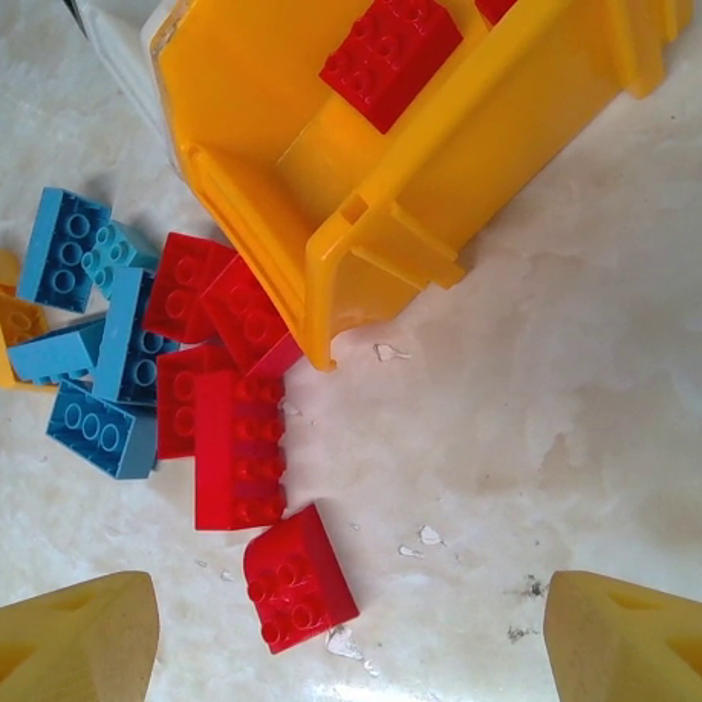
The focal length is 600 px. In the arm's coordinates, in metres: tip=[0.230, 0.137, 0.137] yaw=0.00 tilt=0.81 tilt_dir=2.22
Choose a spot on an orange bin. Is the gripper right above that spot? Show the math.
Orange bin: at (500, 153)
Spot straight below the gripper: (553, 533)
Offset right in the image ≈ 0.001 m
Offset up in the image ≈ 0.117 m
Image right, in the arm's axes = (cos(yaw), sin(yaw)) = (cos(0.00), sin(0.00)) = (1.000, 0.000)
Image up, in the arm's axes = (-sin(yaw), cos(yaw)) = (0.000, 1.000)
Move = offset right × image right + offset up × image up = 0.001 × (1.000, 0.000) + 0.117 × (0.000, 1.000) = (0.001, 0.117) m
New position = tip + move = (0.230, 0.137) + (0.001, 0.117) = (0.231, 0.254) m
Distance to move = √(0.001² + 0.117²) = 0.117 m
Lined up (within 0.02 m)? 0.117 ≥ 0.02, so no
